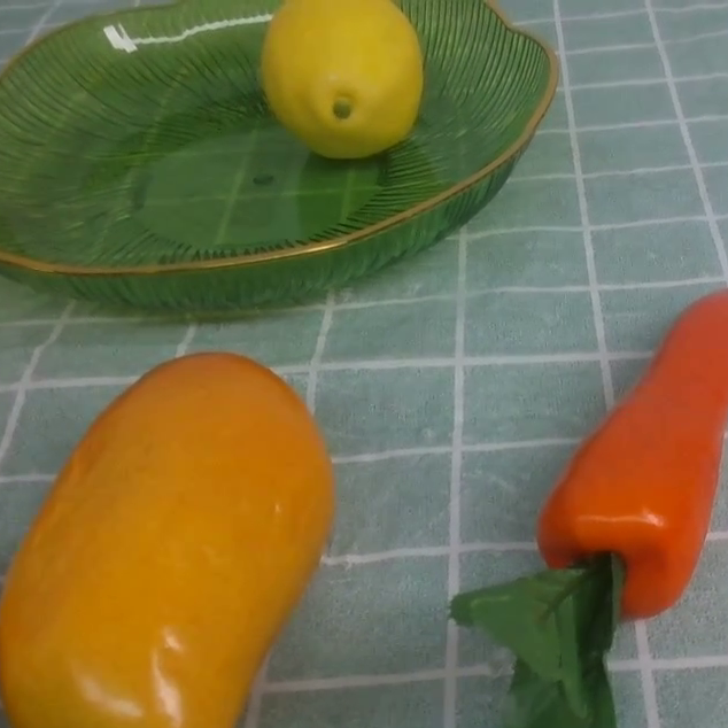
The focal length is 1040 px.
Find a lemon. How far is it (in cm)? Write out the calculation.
Location: (342, 47)
Opposite edges: (262, 79), (423, 79)
Apparent size = 423 − 262 = 161 px
Real size ≈ 6.4 cm
Distance = focal length × real size / apparent size = 1040 × 6.4 / 161 = 41.3 cm
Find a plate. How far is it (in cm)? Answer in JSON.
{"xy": [117, 179], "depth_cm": 44.9}
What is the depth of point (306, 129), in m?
0.416
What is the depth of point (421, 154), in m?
0.447
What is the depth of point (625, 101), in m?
0.474
